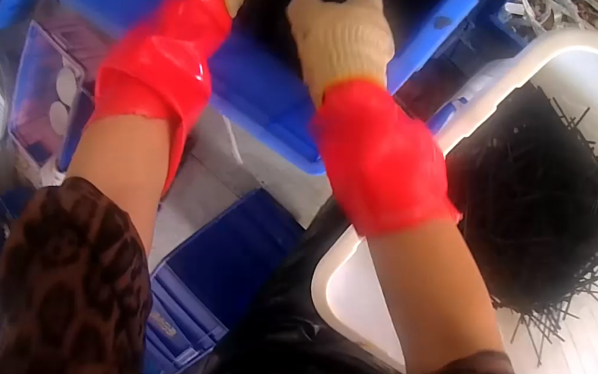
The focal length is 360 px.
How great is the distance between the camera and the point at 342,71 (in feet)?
0.842

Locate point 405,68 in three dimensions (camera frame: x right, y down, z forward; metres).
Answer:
(0.094, -0.111, 0.312)

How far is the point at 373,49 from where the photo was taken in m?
0.273

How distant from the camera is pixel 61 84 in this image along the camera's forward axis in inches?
47.86

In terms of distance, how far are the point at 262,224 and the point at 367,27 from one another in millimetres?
803

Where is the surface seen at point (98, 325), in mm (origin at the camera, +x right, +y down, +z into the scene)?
(-120, 75, 176)

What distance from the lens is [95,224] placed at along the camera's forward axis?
0.625 ft

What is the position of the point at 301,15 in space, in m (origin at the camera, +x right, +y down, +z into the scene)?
(-0.002, -0.142, 0.277)

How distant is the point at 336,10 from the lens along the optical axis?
27.2 cm

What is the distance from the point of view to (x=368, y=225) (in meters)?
0.269

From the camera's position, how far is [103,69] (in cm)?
27.8

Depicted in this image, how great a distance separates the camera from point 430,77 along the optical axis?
0.903m

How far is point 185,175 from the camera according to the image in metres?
1.304
